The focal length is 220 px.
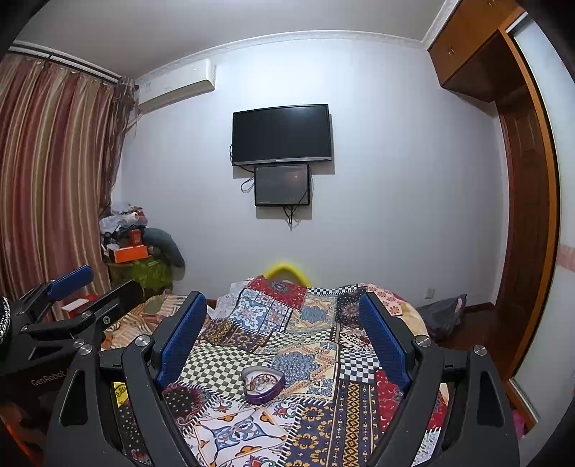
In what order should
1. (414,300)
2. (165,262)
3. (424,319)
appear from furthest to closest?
(165,262) → (414,300) → (424,319)

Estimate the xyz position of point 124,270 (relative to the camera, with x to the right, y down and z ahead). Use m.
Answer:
(-1.213, 0.256, 1.412)

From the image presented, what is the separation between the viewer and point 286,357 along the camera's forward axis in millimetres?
514

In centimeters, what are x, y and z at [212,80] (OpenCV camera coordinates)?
(-57.6, -133.6, 147.7)

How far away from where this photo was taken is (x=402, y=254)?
1.490 metres

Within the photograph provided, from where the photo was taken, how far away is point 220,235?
172.4 cm

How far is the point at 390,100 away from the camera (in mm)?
1319

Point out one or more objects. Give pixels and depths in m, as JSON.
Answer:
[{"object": "bedspread", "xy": [288, 323], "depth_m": 0.762}]

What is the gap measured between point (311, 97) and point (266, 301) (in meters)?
1.470

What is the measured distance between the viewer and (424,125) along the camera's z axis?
1296 millimetres

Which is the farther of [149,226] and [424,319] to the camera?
[149,226]

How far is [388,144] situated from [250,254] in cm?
134.1

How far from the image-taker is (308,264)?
1634 mm

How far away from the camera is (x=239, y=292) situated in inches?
33.93

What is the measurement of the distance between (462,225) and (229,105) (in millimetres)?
2142

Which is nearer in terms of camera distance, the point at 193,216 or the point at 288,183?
the point at 288,183

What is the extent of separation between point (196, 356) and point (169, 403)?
0.566ft

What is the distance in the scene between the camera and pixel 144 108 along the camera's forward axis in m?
1.640
